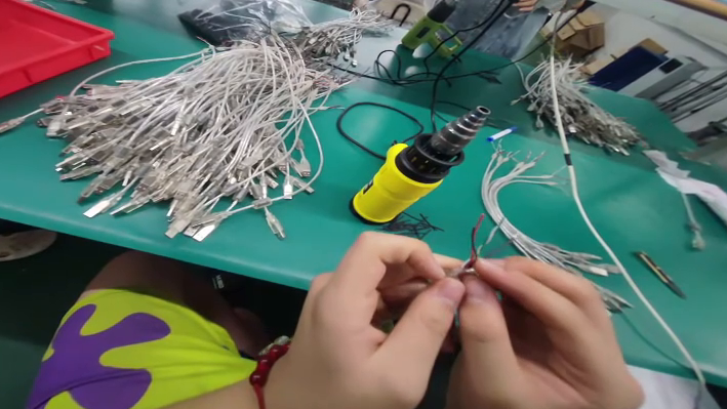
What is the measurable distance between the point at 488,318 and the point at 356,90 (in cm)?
71.1

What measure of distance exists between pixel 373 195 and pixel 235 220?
0.655 feet

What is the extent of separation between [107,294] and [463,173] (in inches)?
26.88

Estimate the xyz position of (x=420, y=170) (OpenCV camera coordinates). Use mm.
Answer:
(68, -56, 391)

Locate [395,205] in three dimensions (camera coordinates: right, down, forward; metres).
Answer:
(0.043, -0.003, 0.470)

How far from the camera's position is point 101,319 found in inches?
18.81

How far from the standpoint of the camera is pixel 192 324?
528mm

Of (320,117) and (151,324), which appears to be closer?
(151,324)

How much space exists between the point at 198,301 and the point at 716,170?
154.1 centimetres

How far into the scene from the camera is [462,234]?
58.8 cm

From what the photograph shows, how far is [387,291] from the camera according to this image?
0.214 m

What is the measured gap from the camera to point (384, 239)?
0.178m

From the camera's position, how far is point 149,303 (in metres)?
0.521

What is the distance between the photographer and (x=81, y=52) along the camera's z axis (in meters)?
0.457

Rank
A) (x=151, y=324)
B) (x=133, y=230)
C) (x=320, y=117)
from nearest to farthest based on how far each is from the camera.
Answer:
(x=133, y=230) < (x=151, y=324) < (x=320, y=117)

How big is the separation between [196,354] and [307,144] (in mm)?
418

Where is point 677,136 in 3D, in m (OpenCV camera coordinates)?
(1.191, -0.362, 1.313)

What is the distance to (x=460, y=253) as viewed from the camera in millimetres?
569

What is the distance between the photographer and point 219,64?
1.557 feet

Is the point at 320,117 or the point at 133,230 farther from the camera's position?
the point at 320,117

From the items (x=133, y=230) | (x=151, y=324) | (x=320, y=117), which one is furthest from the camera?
(x=320, y=117)

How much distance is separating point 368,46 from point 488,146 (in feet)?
1.852

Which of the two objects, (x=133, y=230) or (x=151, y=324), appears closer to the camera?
(x=133, y=230)
